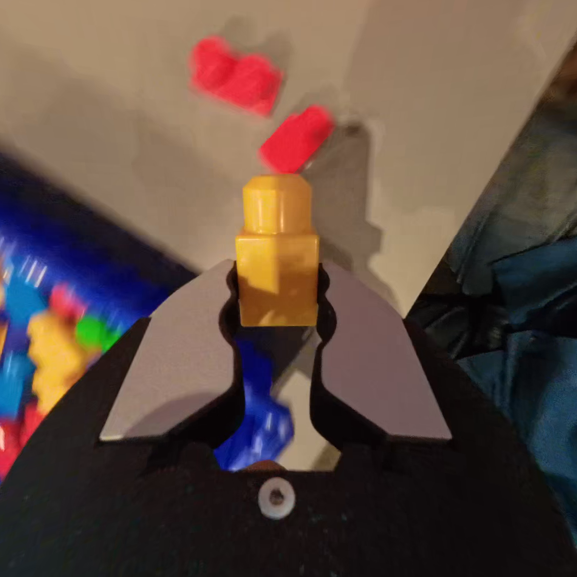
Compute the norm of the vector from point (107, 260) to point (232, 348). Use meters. My estimate is 0.23 m.
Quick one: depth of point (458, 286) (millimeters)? Depth: 535 mm.
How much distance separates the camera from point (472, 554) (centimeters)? Estimated at 4 cm.
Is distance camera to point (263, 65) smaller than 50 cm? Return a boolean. true
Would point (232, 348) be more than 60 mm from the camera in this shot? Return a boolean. true
